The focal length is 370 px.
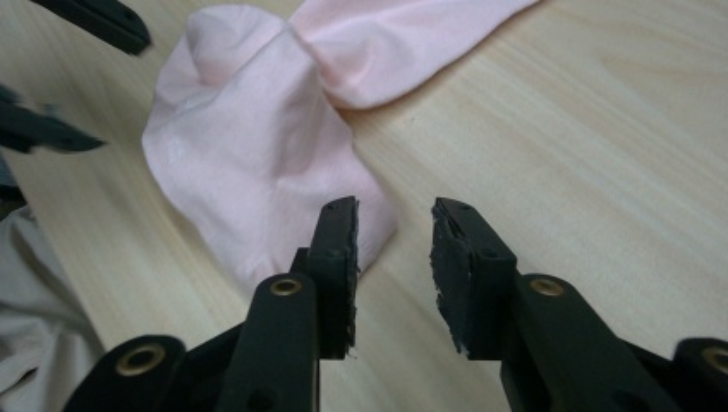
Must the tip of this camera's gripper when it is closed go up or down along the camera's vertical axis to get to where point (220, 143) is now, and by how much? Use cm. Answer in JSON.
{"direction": "up", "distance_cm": 2.9}

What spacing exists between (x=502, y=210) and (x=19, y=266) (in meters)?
0.280

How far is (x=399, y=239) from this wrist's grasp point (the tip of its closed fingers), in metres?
0.040

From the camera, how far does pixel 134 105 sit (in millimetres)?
198

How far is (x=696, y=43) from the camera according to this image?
0.526 feet

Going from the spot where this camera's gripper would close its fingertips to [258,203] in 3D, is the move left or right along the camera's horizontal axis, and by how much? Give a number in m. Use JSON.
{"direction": "left", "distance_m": 0.046}

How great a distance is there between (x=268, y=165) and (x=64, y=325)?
0.566 feet

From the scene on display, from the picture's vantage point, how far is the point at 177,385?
0.055 metres

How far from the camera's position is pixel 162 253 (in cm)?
16.6

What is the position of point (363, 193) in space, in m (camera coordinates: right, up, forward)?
(0.000, 0.005, 0.149)

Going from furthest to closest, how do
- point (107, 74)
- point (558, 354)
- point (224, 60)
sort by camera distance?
1. point (107, 74)
2. point (224, 60)
3. point (558, 354)

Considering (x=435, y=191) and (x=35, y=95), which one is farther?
(x=35, y=95)

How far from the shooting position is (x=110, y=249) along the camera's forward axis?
170mm

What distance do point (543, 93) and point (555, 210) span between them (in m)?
0.054

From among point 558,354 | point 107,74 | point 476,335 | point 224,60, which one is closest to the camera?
point 558,354

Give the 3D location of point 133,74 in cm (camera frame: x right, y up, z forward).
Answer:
(-12.8, 7.3, 20.6)

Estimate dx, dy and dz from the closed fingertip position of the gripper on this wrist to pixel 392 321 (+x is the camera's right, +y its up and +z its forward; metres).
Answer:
(0.002, -0.037, 0.029)

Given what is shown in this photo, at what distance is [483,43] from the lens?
0.580ft

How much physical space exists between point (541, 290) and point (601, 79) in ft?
0.448

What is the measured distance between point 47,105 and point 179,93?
0.320 feet

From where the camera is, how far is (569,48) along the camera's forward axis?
0.169 meters

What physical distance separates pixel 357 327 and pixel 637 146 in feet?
0.436

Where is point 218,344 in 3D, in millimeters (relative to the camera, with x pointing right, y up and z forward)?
(-26, -25, 66)

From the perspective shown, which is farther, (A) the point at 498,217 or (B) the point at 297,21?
(B) the point at 297,21

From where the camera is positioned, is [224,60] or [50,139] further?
[224,60]

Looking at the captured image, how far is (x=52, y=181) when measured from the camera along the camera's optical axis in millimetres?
189

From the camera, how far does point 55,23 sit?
0.231m
